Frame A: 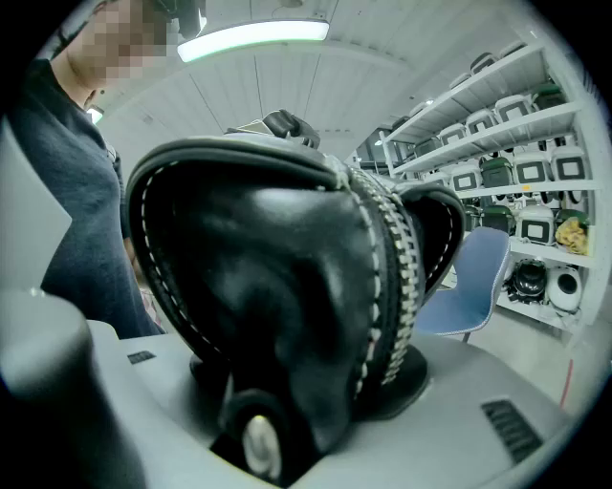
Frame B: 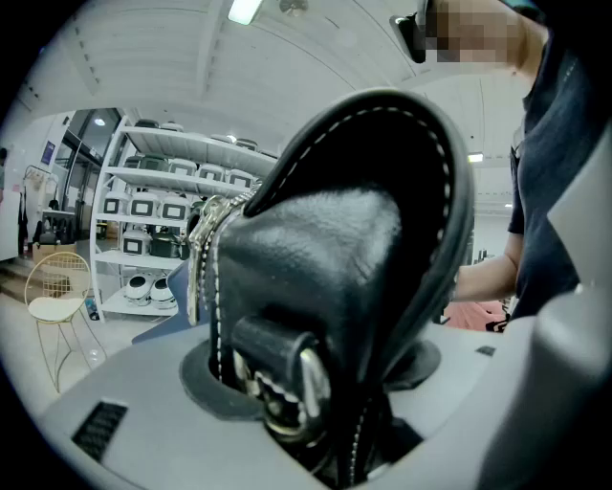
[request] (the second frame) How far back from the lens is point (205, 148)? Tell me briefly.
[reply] Approximately 4.0 ft.
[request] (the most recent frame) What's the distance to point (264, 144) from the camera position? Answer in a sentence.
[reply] It's roughly 6.3 ft from the lens.
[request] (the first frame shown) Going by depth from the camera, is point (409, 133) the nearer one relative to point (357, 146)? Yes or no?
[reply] yes
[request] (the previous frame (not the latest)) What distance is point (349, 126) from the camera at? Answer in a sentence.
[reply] That's 8.3 ft.
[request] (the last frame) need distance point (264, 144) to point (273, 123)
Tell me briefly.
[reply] Close to 1.5 ft.
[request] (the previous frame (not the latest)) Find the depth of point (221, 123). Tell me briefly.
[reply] 6.0 ft from the camera.
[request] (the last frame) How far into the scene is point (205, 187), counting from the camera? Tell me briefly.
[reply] Somewhere near 4.5 ft.
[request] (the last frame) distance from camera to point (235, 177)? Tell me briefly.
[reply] Depth: 4.8 ft.
